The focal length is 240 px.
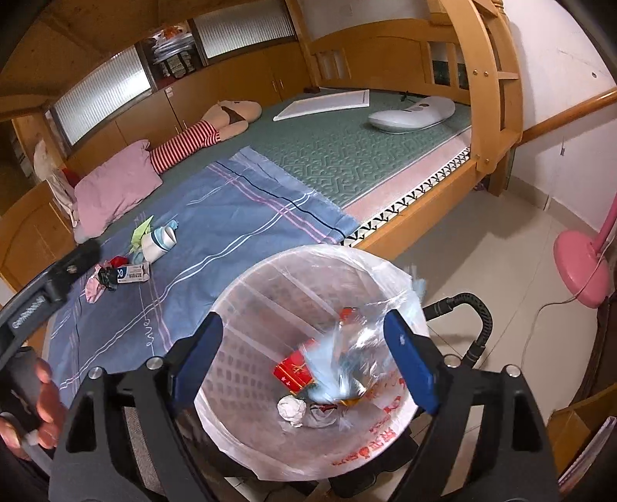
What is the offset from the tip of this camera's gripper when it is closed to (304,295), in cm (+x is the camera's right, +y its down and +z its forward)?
(-0.3, 3.4, 23.5)

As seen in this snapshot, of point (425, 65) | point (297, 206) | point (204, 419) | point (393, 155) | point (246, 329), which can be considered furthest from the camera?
point (425, 65)

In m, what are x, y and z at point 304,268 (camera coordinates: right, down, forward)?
(-0.002, 0.025, 0.328)

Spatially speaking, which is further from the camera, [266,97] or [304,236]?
[266,97]

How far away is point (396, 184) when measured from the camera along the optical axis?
1.555ft

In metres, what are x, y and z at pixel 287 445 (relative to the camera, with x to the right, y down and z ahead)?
(-0.023, 0.247, 0.224)

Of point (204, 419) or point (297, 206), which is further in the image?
point (297, 206)

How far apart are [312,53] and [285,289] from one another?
71.60 inches

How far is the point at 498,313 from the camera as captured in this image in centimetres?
51.9

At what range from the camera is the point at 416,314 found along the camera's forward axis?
20.3 cm

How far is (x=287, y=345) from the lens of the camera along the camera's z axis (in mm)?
378

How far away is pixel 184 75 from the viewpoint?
1.171 m

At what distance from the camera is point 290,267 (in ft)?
1.084

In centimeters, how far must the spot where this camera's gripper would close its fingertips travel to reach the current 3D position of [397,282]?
14.1

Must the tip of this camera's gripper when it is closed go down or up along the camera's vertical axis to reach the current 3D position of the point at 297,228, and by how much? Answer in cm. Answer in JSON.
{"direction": "up", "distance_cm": 7.6}

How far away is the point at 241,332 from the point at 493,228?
952mm

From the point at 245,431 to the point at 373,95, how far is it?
4.623 ft

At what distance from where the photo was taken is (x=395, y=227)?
0.435 metres

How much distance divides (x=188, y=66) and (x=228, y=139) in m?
0.856

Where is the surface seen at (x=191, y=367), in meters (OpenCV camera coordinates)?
(-0.044, 0.045, 0.076)

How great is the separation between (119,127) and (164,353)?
1.553 meters

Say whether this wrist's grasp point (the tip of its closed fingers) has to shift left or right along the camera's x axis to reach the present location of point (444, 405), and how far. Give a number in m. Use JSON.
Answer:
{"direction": "right", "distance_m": 0.040}

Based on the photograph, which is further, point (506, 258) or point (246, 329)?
point (506, 258)

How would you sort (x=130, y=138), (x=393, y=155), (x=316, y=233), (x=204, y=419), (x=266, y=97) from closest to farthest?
(x=204, y=419) < (x=316, y=233) < (x=393, y=155) < (x=130, y=138) < (x=266, y=97)

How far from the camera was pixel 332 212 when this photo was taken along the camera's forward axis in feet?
1.443

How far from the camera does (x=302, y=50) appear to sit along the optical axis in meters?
1.342

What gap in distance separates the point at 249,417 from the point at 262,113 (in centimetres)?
152.7
